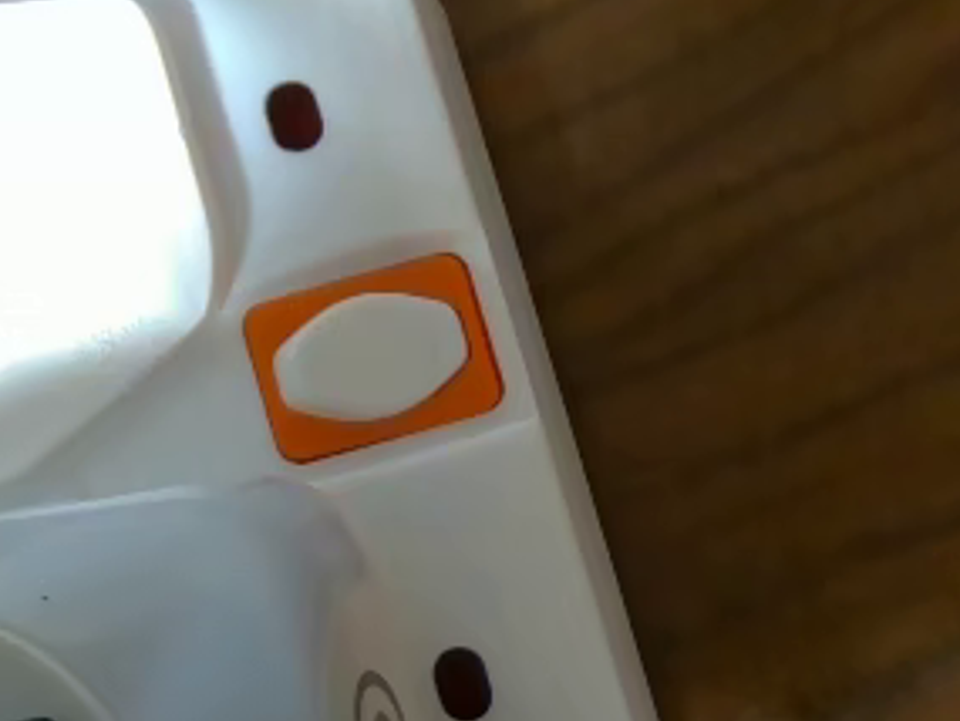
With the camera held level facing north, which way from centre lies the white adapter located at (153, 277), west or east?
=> west
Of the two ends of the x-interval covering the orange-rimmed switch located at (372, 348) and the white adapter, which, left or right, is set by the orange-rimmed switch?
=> right
